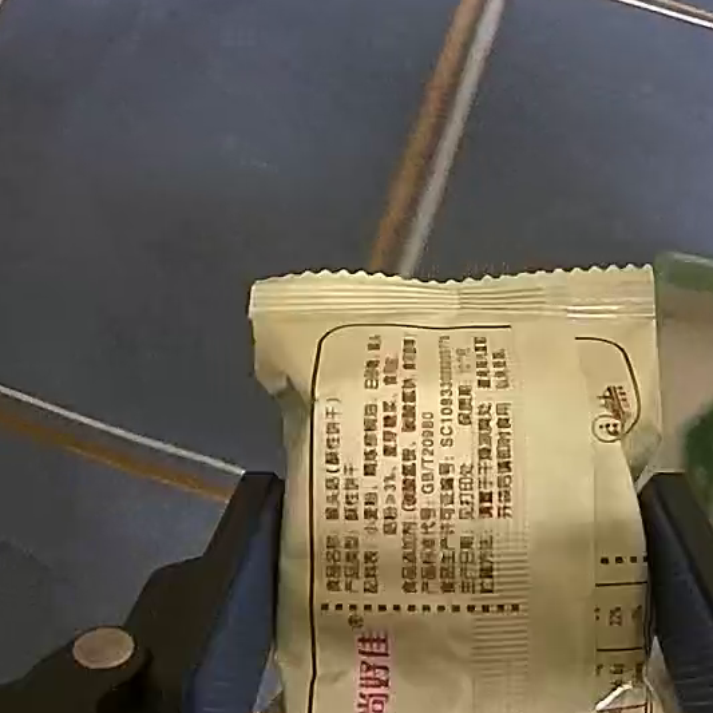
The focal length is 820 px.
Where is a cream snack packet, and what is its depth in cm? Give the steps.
Position in the image: (463, 628)
Edge pixels: (281, 551), (643, 544)
Apparent span = sqrt((643 - 281)**2 + (551 - 544)**2) = 362 px
Actual span ~ 4.9 cm
Distance = focal length * actual span / apparent span = 820 * 4.9 / 362 = 11.1 cm
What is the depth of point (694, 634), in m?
0.089
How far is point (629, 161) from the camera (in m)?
0.282
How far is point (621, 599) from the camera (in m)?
0.105
